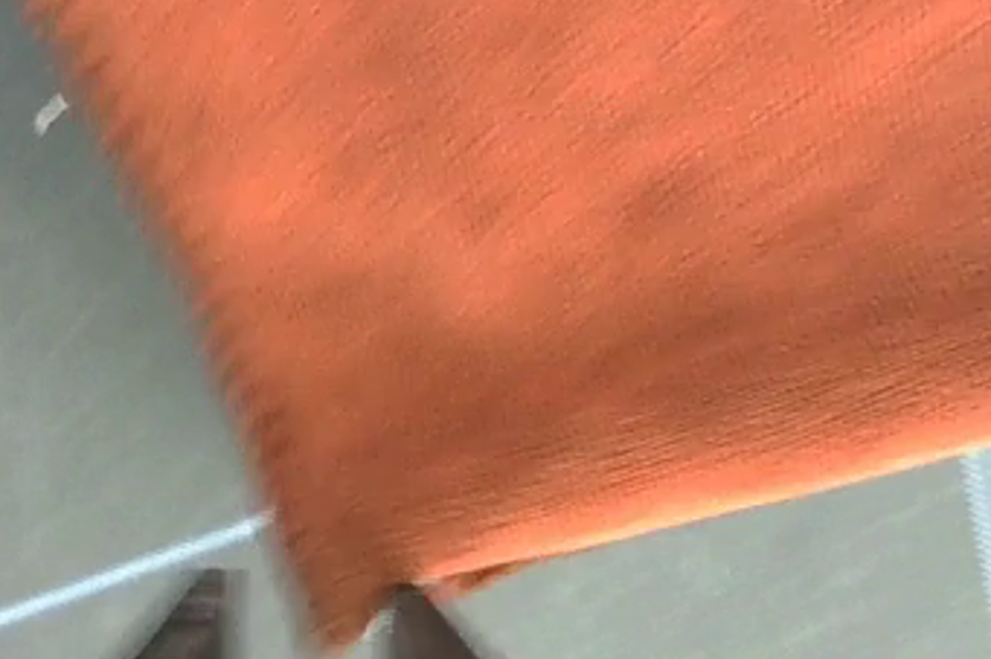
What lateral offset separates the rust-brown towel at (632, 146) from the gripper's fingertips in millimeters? 42 mm right
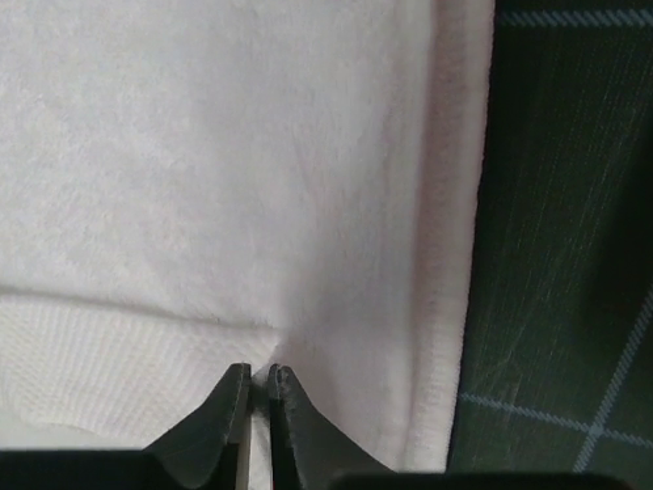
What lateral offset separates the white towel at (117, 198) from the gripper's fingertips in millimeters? 53 mm left
